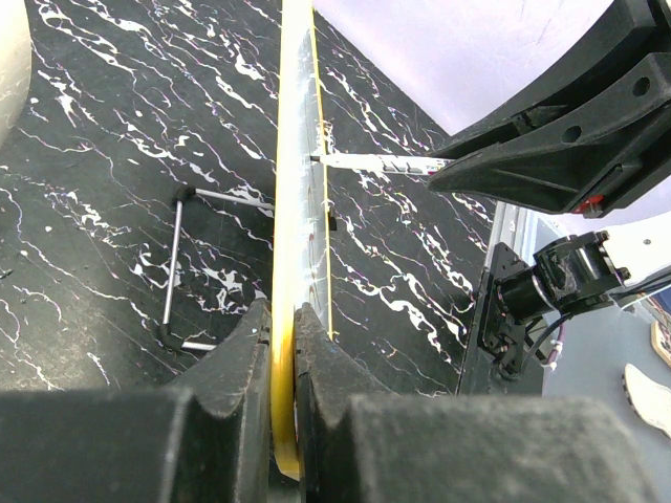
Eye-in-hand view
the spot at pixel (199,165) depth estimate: 17.4 in
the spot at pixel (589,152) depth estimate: 9.5 in
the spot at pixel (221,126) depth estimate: 19.0 in
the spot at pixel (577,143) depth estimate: 8.9 in
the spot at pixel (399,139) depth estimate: 26.8 in
